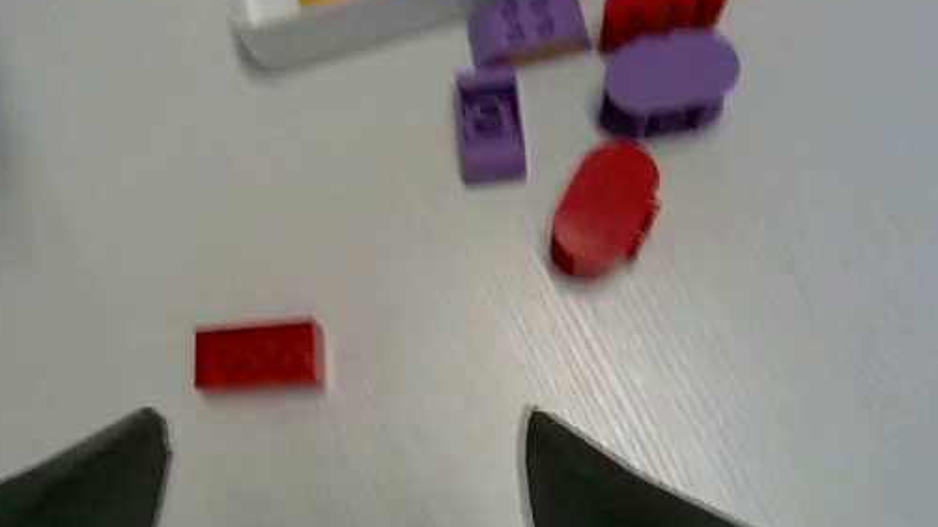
To slide the red rectangular lego seen at (x=273, y=354) to the nearest side edge of the photo, which way should it move, right or left? Format: JSON -> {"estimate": "left"}
If objects are stored in an array ordered by image column, with index 0 at the left, which gets the last index: the plain purple lego seen at (x=484, y=109) or the red rectangular lego seen at (x=273, y=354)? Format: JSON -> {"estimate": "the plain purple lego"}
If the plain purple lego seen at (x=484, y=109) slid straight toward the gripper, which way would it move across this image, left or right? Format: JSON -> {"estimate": "left"}
